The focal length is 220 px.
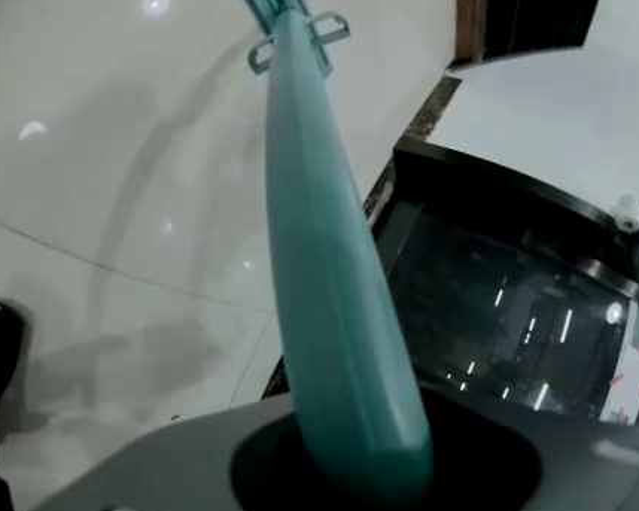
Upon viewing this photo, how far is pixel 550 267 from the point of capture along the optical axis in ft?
1.940

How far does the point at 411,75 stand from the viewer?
28.58 inches

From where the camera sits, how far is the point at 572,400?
0.376 m

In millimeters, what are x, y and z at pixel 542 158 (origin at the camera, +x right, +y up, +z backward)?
(846, 426, -586)

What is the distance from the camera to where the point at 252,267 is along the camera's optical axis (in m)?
0.514

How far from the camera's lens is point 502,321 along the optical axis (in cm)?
61.1

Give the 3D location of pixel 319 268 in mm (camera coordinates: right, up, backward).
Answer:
(0, -4, -68)

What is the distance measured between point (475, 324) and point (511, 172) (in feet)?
1.940

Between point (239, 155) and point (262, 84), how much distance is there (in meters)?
0.131

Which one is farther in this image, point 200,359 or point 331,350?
point 200,359

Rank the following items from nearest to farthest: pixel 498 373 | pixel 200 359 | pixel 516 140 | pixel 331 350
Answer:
pixel 331 350, pixel 200 359, pixel 498 373, pixel 516 140

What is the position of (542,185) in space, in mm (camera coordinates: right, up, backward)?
(773, 285, -546)

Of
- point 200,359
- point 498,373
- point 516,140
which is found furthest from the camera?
point 516,140

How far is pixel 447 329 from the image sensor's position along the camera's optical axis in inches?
27.05

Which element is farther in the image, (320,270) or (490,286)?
(490,286)

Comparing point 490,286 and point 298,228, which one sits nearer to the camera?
point 298,228

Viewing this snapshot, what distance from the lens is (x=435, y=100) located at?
2.929 ft

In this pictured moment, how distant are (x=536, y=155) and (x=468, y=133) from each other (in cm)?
30.1

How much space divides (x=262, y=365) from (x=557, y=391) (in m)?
1.044

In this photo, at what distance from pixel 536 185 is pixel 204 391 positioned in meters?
1.214

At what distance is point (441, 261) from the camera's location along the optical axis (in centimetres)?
79.5

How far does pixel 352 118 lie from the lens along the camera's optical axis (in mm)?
587

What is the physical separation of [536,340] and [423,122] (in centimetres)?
101.4
